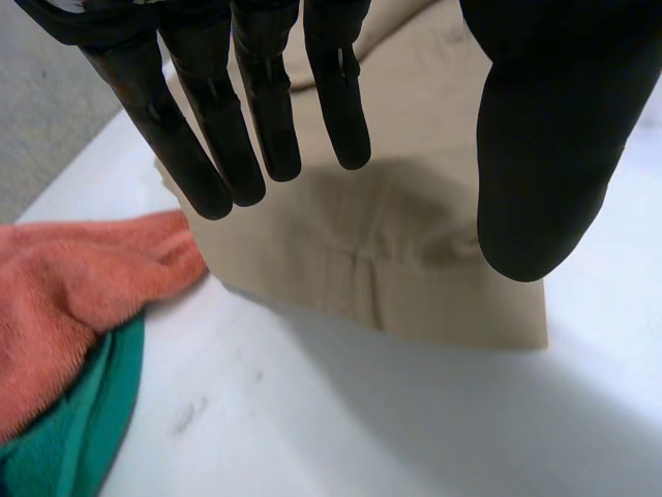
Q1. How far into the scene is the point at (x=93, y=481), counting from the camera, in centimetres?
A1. Approx. 23.1 centimetres

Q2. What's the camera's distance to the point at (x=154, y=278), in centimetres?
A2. Approx. 27.2 centimetres

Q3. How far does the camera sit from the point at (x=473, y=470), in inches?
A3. Approx. 6.2 inches

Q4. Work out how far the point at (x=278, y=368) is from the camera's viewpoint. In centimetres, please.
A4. Approx. 22.2 centimetres

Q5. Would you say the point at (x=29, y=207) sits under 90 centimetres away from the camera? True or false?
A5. True

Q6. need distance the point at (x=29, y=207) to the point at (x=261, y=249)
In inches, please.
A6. Approx. 22.2 inches

